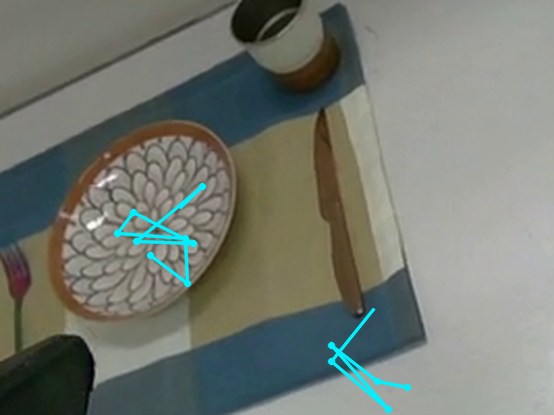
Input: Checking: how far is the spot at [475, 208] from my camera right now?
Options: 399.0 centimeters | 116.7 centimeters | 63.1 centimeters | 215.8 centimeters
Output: 63.1 centimeters
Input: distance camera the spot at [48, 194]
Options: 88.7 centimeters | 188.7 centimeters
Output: 88.7 centimeters
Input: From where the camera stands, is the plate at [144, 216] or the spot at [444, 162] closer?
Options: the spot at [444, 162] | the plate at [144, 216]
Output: the spot at [444, 162]
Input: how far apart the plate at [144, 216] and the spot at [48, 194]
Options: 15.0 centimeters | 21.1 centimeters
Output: 15.0 centimeters
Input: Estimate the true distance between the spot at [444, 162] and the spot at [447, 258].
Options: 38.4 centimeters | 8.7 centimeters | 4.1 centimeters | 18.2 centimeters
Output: 8.7 centimeters
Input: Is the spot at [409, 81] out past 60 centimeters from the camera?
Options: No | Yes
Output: Yes
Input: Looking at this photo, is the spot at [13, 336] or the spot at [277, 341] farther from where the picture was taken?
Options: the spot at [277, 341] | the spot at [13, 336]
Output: the spot at [13, 336]
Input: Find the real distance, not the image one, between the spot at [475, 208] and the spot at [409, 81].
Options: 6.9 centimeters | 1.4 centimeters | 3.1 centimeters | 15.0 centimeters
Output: 15.0 centimeters
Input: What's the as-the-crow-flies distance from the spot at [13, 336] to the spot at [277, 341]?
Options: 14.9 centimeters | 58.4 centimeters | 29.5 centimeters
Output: 29.5 centimeters
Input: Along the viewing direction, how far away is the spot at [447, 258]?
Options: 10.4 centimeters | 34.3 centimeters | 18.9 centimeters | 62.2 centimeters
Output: 62.2 centimeters
